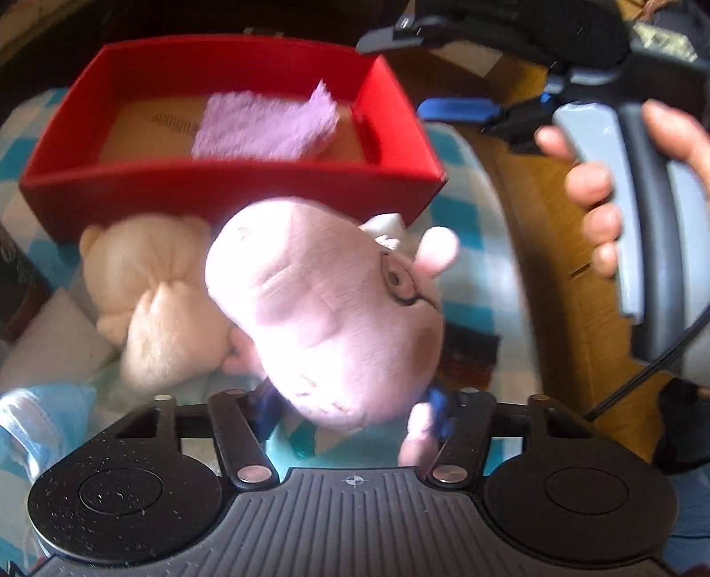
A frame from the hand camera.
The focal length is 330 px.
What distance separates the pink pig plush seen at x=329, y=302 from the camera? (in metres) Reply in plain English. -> Depth: 0.101 m.
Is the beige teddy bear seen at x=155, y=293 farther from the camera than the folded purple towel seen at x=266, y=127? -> No.
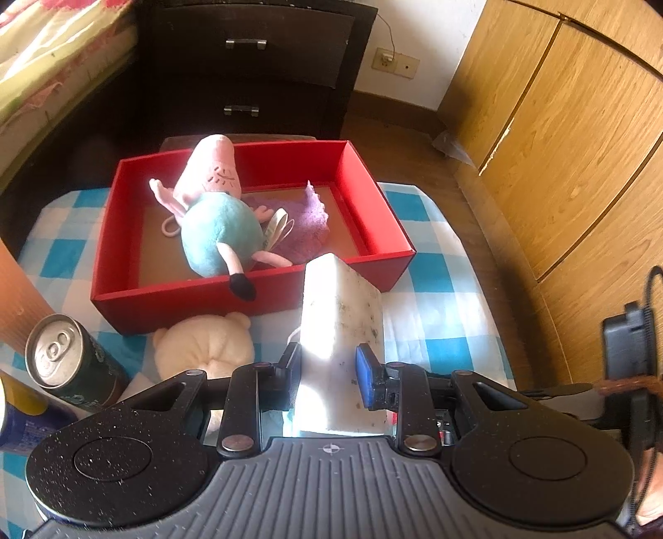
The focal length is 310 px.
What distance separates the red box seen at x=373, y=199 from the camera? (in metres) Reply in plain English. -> Depth: 0.320 m.
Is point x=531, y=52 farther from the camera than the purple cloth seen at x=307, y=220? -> Yes.
